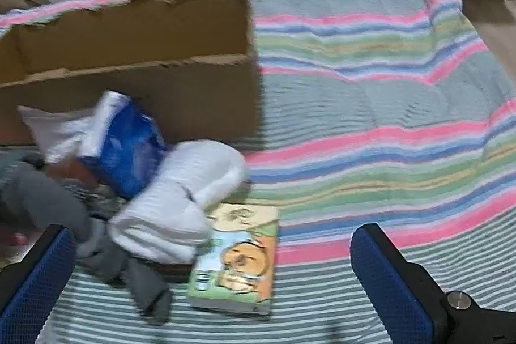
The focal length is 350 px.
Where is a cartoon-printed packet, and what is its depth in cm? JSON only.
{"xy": [238, 260], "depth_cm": 18.5}
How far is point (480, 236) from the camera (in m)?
0.188
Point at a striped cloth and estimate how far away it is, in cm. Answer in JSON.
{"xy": [388, 107], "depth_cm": 26.8}
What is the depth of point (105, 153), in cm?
18.7
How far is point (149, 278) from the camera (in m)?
0.189
